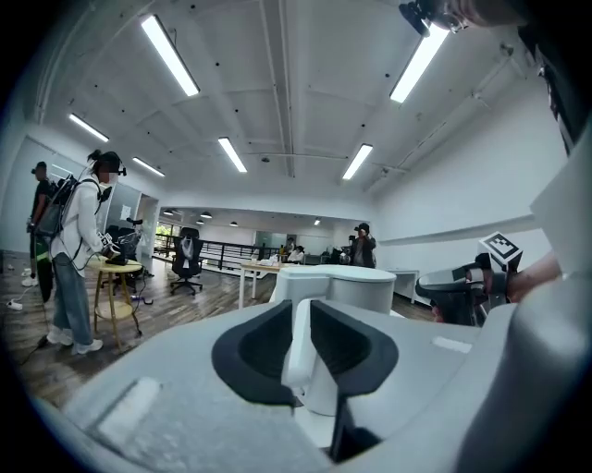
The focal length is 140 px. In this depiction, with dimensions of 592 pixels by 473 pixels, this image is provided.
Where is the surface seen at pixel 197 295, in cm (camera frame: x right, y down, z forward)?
(-167.6, 104.4, 193.4)

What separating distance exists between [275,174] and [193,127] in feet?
8.562

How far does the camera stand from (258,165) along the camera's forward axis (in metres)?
3.867

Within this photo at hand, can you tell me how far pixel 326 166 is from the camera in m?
3.537

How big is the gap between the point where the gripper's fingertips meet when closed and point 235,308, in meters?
2.215

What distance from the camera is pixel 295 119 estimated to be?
83.99 inches

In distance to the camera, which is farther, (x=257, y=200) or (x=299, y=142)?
(x=257, y=200)

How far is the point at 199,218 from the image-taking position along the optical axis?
16.566ft

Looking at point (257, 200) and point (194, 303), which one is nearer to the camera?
point (194, 303)

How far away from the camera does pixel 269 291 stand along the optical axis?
2.827 meters

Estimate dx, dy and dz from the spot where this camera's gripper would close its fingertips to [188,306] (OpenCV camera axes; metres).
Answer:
(-1.496, 0.947, 1.376)

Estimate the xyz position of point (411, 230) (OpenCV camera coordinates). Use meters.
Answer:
(2.470, -0.054, 2.563)

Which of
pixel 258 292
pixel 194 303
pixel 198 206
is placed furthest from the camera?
pixel 198 206

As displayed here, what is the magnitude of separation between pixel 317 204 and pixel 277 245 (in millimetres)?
2477

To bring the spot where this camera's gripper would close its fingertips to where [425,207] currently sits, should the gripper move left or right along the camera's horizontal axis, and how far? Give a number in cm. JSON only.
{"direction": "right", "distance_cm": 249.1}

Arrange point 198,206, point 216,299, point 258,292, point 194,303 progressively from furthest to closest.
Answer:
point 198,206
point 258,292
point 216,299
point 194,303

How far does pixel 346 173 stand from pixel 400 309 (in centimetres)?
296.0

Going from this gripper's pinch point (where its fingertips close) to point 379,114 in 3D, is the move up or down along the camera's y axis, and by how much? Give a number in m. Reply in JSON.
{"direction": "up", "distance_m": 2.024}

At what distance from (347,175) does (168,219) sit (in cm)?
668.4

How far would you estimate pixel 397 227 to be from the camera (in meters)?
3.045

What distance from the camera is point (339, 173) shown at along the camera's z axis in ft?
12.307

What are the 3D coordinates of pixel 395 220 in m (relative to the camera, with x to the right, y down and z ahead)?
(2.479, -0.322, 3.128)

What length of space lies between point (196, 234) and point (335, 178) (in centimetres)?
387.3

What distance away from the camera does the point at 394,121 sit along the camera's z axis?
1.717 m

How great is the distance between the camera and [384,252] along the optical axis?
3.599 metres

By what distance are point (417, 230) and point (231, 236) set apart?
5.807m
